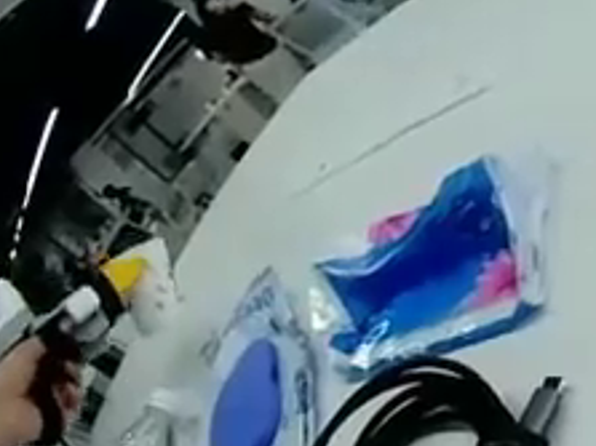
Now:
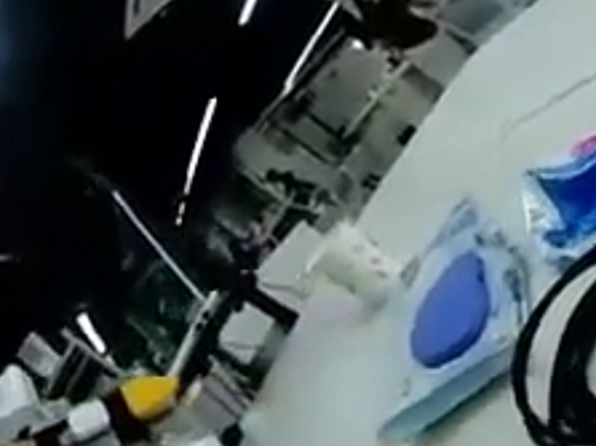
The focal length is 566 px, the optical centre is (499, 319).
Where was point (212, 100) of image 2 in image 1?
[54, 109]
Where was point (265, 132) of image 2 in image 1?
[104, 144]
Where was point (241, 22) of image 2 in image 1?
[88, 27]
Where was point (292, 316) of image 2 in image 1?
[113, 364]
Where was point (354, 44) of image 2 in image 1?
[196, 53]
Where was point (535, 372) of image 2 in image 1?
out of view
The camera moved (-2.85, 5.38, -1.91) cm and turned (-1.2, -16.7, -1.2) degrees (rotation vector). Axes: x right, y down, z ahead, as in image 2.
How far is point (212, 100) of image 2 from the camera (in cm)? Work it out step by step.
Match in image 1: (54, 109)
Lens distortion: too large to triangulate
Depth: about 488.4 cm
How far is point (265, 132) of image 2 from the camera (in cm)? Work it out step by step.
Match in image 1: (104, 144)
Lens distortion: too large to triangulate
Depth: about 513.2 cm
